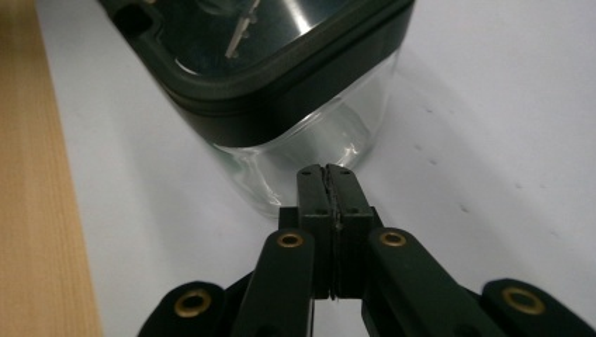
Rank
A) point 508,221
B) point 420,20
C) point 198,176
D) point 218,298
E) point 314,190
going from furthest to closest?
1. point 420,20
2. point 198,176
3. point 508,221
4. point 314,190
5. point 218,298

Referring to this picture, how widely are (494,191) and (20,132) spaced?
25.6 centimetres

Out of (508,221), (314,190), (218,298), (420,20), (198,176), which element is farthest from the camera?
(420,20)

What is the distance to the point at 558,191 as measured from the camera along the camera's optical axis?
13.4 cm

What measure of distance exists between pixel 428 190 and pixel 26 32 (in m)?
0.281

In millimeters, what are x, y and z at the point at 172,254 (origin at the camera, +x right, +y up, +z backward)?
(-56, -39, -137)

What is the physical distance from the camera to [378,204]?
139 millimetres

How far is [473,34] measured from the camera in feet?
0.579

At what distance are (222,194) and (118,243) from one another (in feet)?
0.173

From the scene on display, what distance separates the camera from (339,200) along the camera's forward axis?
0.082 m

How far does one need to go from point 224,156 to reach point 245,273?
0.191 ft

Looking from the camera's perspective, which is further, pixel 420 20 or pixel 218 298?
pixel 420 20

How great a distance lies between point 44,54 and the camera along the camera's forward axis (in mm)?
203

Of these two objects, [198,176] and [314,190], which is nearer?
[314,190]

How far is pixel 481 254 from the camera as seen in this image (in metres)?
0.126

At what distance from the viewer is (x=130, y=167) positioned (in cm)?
15.9

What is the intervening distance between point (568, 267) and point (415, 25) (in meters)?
0.145

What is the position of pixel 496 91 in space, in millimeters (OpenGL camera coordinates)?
(104, 40, -158)

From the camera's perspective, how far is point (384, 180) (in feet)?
0.471

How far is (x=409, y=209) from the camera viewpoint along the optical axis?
13.7 centimetres

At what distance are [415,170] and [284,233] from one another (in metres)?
0.093

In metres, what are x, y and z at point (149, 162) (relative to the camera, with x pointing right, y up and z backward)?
(-0.077, 0.003, -0.159)
